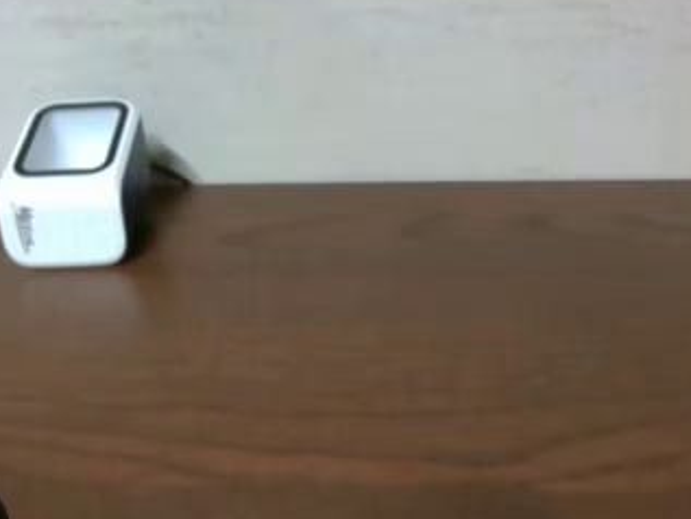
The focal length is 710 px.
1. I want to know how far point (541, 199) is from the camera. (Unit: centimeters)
The depth is 56.8 centimeters.
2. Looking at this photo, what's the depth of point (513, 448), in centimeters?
I'd estimate 32.9 centimeters.
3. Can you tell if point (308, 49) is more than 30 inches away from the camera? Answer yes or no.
No
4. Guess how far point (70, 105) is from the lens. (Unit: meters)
Looks like 0.544 meters.
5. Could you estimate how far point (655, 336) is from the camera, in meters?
Somewhere near 0.400 meters.
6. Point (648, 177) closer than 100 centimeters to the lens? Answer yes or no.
Yes
